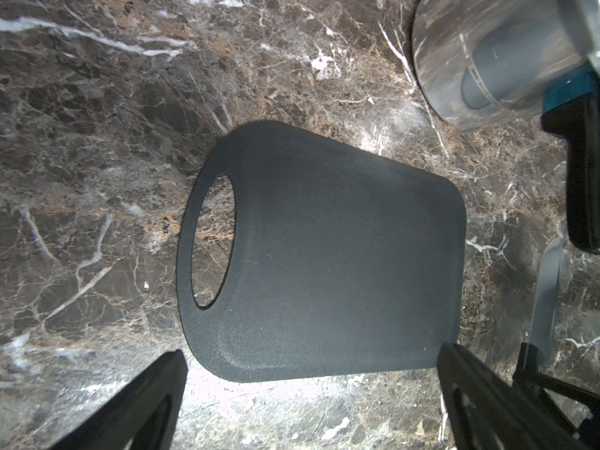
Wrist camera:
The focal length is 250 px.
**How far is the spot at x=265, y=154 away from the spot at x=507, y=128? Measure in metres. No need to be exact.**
0.37 m.

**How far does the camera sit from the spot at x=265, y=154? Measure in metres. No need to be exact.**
0.22 m.

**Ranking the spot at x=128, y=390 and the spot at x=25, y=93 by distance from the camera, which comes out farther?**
The spot at x=25, y=93.

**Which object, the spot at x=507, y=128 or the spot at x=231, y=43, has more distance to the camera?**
The spot at x=507, y=128.

